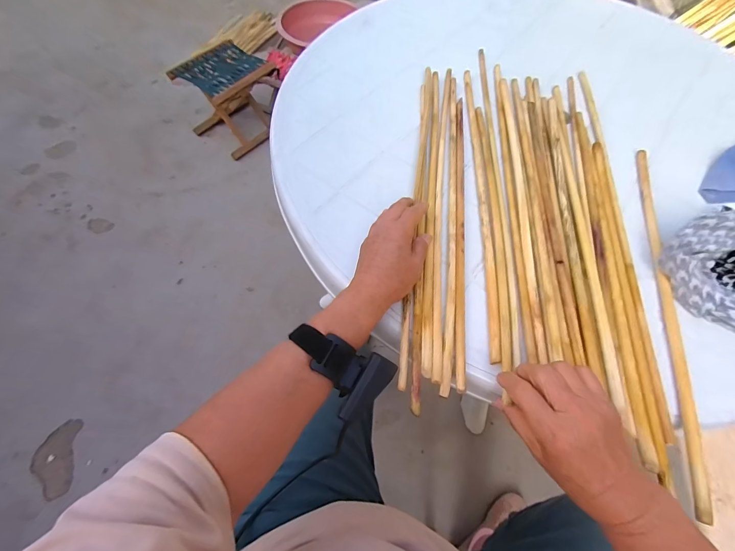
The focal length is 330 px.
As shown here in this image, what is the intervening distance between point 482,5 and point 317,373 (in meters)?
0.733

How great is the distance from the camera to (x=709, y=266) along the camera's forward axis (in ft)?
1.241

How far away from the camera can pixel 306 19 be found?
155.8cm

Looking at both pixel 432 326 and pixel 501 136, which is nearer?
pixel 432 326

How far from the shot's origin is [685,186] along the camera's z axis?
46.9 cm

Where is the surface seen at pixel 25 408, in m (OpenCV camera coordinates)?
(-1.006, 0.394, 0.974)

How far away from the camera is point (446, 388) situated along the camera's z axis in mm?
325

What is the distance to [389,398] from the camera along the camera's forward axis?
996mm

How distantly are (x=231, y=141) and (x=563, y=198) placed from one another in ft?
4.373

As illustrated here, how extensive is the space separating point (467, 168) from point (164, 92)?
1.480 m

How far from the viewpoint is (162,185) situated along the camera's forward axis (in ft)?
4.083

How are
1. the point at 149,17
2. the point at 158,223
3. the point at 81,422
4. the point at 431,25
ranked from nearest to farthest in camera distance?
the point at 431,25
the point at 81,422
the point at 158,223
the point at 149,17

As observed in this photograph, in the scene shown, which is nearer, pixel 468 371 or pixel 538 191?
pixel 468 371

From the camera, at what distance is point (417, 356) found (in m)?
0.339

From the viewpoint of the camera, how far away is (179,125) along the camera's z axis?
52.02 inches

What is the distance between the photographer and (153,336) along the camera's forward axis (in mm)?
1063

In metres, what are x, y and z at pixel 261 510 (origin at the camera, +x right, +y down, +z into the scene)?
(-0.127, 0.284, 0.399)

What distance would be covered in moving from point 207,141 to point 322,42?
3.129ft

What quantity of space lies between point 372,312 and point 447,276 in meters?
0.114

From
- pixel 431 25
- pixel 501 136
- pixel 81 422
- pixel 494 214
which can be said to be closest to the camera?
pixel 494 214

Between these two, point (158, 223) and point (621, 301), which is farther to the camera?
point (158, 223)

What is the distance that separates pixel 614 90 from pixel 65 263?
1634 millimetres

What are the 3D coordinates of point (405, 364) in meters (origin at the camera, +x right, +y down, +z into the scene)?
(0.039, 0.091, 0.336)
